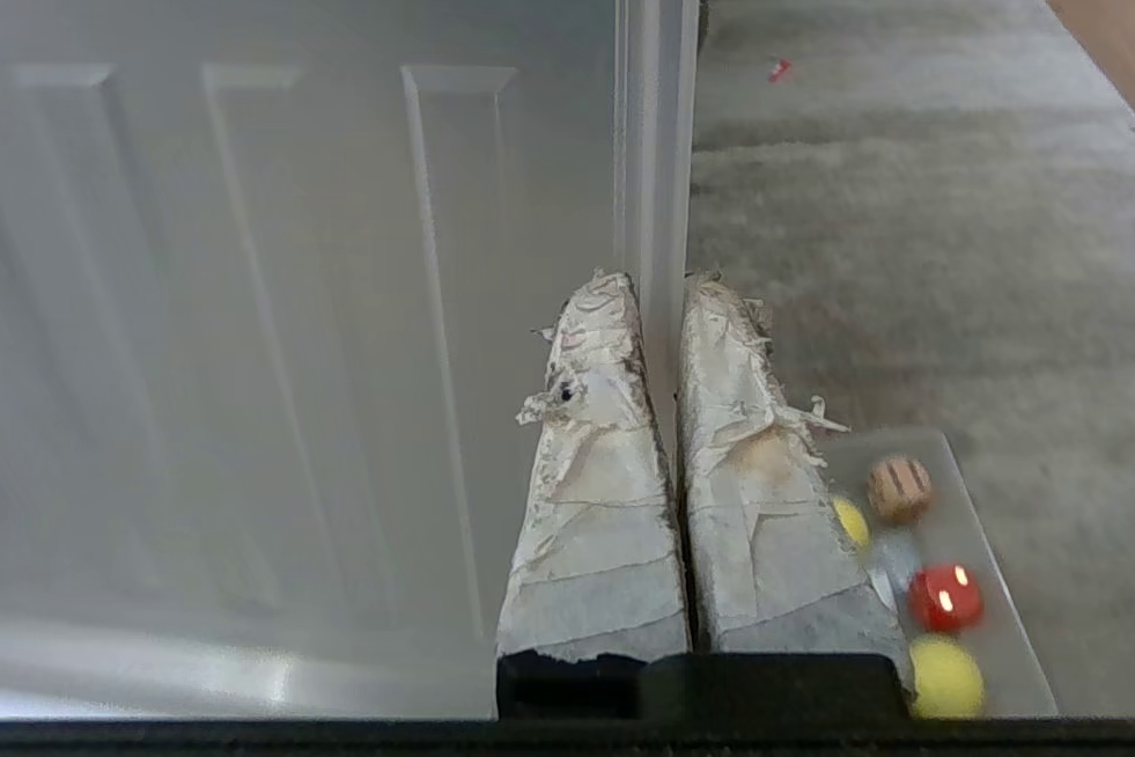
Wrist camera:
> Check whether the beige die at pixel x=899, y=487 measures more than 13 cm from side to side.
No.
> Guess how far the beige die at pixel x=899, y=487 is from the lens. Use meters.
0.716 m.
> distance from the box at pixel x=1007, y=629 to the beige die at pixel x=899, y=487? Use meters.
0.147 m.
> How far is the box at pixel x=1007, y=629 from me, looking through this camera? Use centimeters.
63.0 cm.
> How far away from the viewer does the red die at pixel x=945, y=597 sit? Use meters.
0.655 m.
